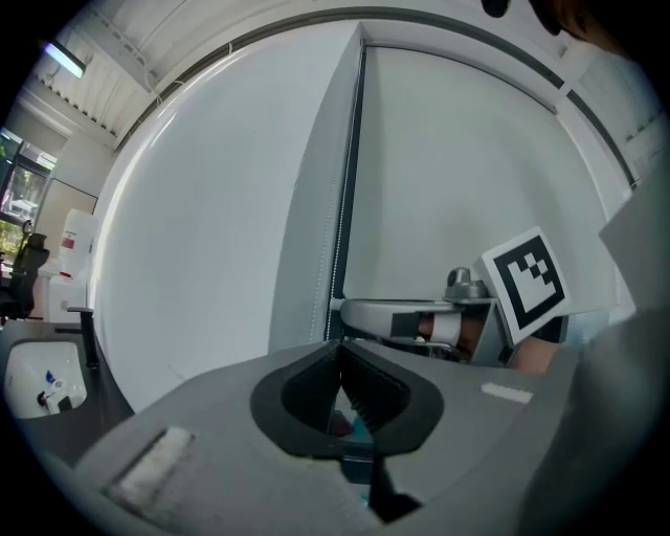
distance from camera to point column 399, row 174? 30.7 centimeters from the camera.
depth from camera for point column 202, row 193 Somewhere near 13.4 centimeters.
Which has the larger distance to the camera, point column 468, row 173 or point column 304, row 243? Looks like point column 468, row 173.
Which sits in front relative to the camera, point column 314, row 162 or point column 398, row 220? point column 314, row 162
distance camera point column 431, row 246 Maybe 28.0 centimeters.
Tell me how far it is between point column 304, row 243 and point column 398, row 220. approx 22.2 centimeters
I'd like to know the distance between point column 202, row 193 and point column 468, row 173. About 50.6 centimeters, straight-line.
